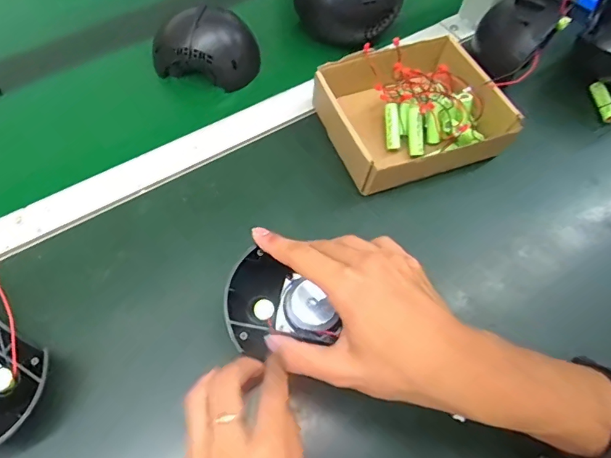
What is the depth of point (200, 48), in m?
0.531
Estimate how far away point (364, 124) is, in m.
0.465
